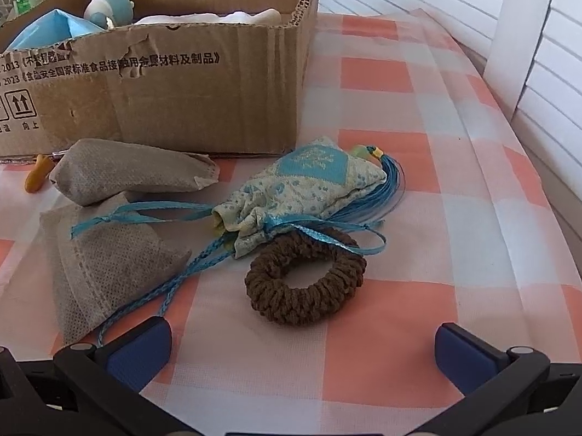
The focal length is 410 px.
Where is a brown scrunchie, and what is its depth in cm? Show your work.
Location: (280, 302)
Endpoints: (252, 262), (346, 300)
Size in pixels = sqrt((346 - 252)^2 + (300 - 262)^2) = 101 px
True size ≈ 3.9 cm
Distance from the camera = focal length * true size / size in pixels = 410 * 3.9 / 101 = 15.8 cm
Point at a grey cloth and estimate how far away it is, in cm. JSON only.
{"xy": [97, 169], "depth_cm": 16.4}
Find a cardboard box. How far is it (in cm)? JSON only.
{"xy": [203, 87], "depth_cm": 18.4}
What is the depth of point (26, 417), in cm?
5.7
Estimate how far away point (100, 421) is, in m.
0.06
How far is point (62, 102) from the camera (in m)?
0.19
